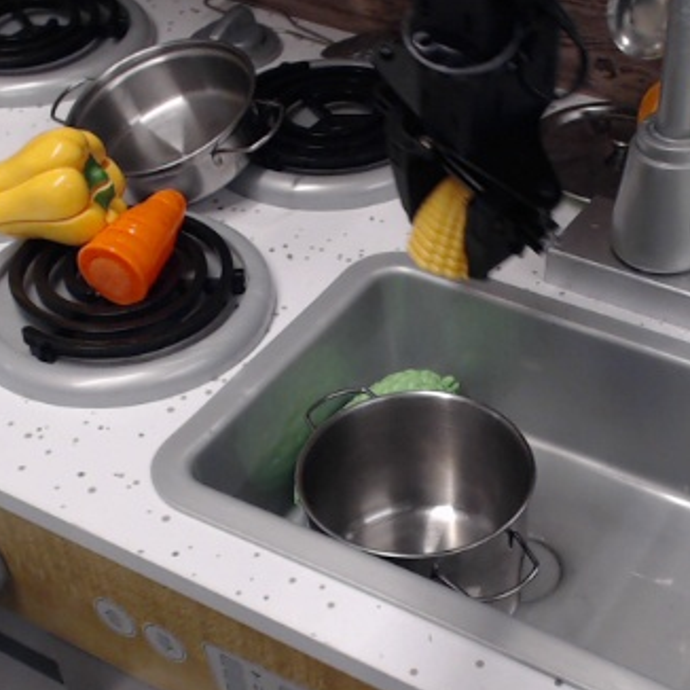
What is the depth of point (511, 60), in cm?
44.2
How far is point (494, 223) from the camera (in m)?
0.488
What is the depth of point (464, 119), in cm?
45.9
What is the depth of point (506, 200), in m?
0.487
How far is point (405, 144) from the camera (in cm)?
50.6
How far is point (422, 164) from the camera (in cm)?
52.4
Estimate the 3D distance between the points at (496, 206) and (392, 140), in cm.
5.6
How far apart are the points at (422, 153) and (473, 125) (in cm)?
6.0
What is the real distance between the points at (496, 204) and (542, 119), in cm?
3.6
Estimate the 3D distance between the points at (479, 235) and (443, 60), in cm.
7.9
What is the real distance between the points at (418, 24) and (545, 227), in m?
0.086
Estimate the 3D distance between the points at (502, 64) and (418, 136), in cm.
7.3
